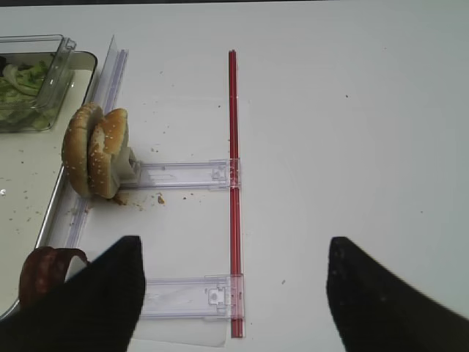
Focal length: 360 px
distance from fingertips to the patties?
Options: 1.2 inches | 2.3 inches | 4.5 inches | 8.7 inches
8.7 inches
